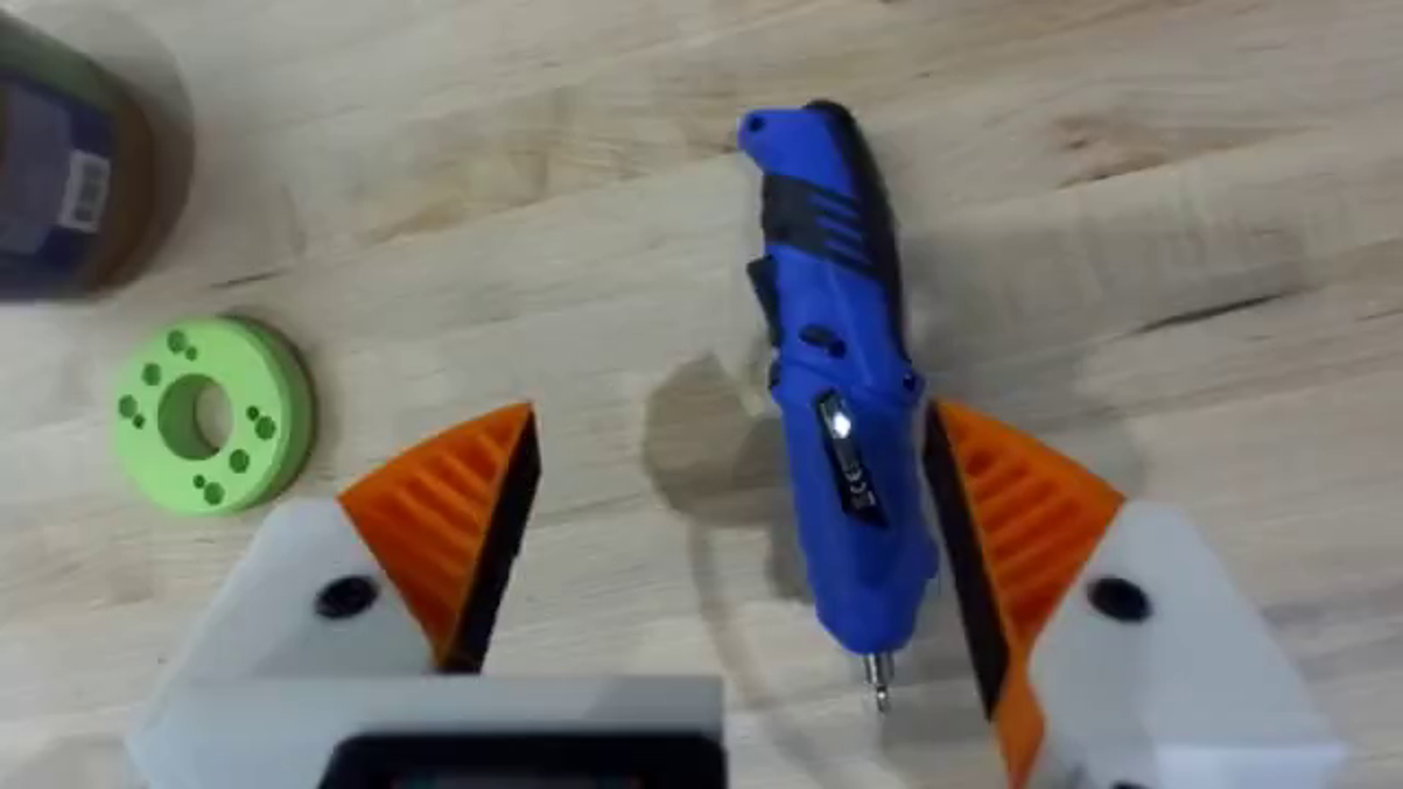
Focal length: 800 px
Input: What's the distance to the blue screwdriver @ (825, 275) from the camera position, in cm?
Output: 28.5
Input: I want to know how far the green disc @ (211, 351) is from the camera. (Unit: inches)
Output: 13.7
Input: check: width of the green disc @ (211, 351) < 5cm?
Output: no
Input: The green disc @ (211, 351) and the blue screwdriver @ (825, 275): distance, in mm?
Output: 266
